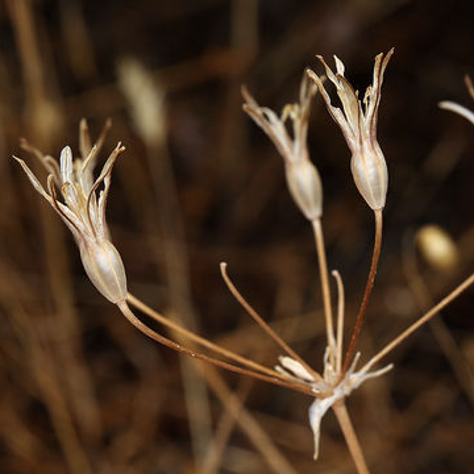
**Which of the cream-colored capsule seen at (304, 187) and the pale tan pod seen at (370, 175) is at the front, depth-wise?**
pale tan pod

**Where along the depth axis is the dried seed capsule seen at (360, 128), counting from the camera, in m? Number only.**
0.154

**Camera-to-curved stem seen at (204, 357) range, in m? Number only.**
0.147

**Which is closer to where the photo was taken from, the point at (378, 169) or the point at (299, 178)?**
point at (378, 169)

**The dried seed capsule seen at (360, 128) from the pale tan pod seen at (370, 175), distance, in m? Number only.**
0.006

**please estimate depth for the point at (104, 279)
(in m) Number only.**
0.151

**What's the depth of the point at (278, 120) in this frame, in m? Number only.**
0.177

